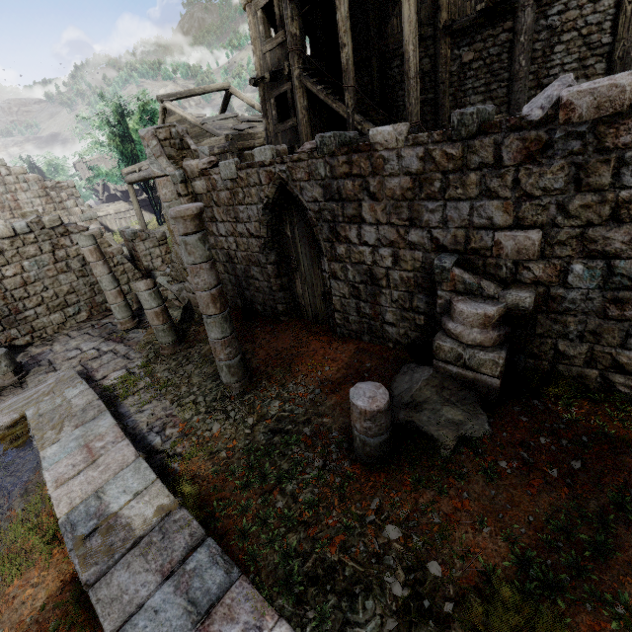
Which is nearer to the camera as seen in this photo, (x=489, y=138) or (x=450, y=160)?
(x=489, y=138)

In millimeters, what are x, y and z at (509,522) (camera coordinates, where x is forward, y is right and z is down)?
(3561, 2175, 2331)

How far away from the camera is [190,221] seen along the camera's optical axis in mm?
5355

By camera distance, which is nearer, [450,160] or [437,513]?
[437,513]

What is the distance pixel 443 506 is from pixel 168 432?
504 cm

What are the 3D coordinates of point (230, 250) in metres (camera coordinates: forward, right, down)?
(9.41, -2.54, -1.95)

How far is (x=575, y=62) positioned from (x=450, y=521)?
12.5 metres

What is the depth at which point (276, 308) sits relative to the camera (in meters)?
9.11

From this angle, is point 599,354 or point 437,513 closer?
point 437,513

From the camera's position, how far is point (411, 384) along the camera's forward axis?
536 cm

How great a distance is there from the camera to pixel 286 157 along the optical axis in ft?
21.6

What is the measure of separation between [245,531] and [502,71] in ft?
45.9

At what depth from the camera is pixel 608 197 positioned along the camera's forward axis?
12.2 ft

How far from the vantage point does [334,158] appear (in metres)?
5.92

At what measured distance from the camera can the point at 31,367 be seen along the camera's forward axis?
9.88m

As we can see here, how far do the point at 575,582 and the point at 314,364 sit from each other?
4933 mm

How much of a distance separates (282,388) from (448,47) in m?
12.5

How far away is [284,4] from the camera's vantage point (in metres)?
11.2

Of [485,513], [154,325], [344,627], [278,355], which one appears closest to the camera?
[344,627]

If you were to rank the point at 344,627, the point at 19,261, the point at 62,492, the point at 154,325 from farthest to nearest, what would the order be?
the point at 19,261, the point at 154,325, the point at 62,492, the point at 344,627

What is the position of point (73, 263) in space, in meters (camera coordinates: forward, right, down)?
(12.25, -9.40, -2.05)

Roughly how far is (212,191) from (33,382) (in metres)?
7.54

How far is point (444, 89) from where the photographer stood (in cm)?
1116
